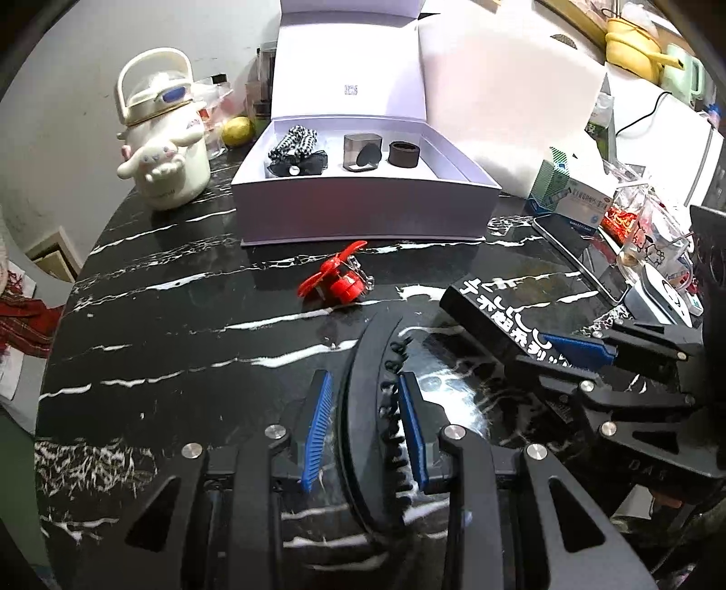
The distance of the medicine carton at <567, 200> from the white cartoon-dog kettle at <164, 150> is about 46.9 cm.
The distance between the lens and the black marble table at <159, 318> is 16.4 cm.
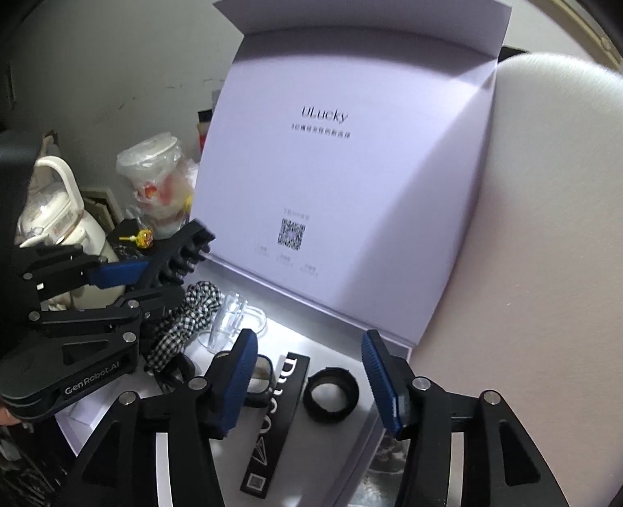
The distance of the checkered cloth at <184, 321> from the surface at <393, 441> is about 19.8 cm.
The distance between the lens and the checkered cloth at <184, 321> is 18.0 cm.
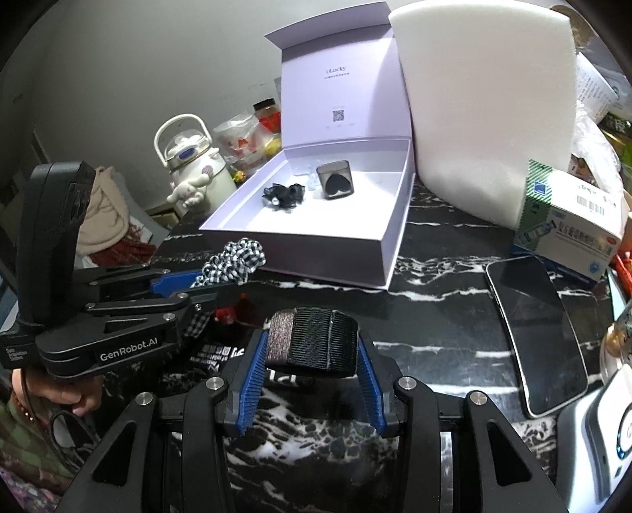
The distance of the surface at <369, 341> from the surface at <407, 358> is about 8.9 cm.
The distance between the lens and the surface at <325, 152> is 37.5 cm.
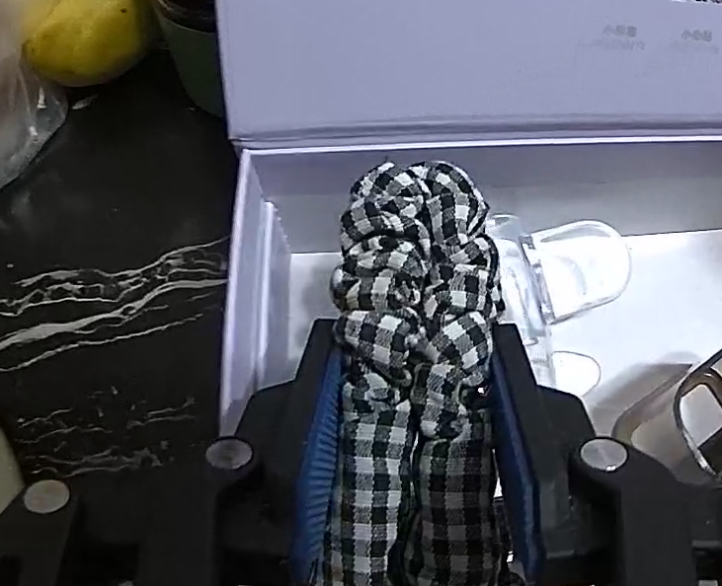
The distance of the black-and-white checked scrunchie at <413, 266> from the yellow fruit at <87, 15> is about 15.7 cm.
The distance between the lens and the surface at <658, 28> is 11.7 cm.
